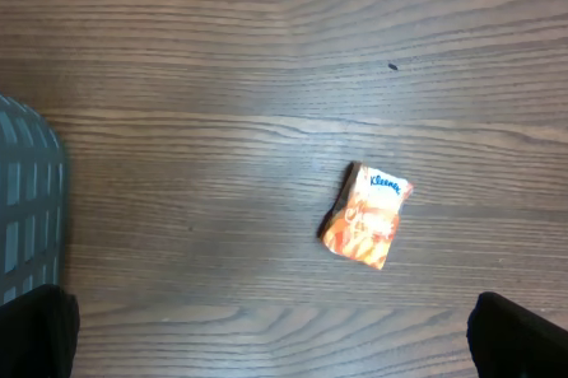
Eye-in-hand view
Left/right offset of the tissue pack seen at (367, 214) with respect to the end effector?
Right 7.6cm

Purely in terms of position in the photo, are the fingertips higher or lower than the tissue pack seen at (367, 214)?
Lower

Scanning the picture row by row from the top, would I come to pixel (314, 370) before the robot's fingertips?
No

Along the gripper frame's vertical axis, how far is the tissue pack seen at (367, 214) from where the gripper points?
Down 10.5cm

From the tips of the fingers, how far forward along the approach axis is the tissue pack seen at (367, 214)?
20.3cm

